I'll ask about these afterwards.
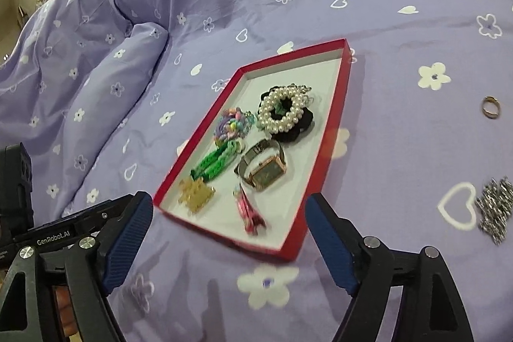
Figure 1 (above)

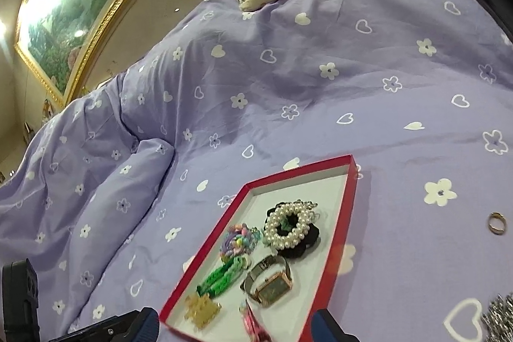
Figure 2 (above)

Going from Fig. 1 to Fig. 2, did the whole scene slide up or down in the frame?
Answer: down
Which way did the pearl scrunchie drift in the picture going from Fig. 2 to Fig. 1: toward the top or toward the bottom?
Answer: toward the top
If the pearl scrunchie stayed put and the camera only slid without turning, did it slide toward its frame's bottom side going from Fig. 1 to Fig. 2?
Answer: no
